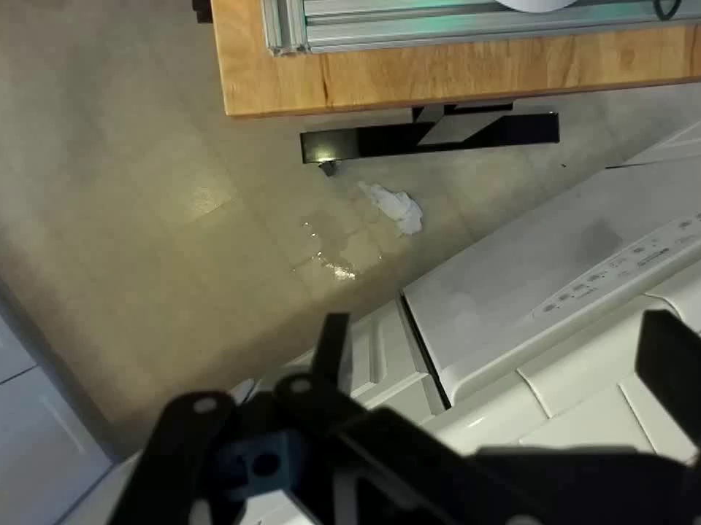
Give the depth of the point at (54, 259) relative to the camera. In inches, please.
59.1 inches
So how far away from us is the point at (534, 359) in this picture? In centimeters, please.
56.6 centimeters
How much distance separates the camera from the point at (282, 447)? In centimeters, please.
11.4 centimeters
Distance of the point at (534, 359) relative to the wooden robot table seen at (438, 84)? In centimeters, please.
30.7 centimeters
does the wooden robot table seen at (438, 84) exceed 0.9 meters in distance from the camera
no
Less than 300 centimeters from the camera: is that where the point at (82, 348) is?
yes
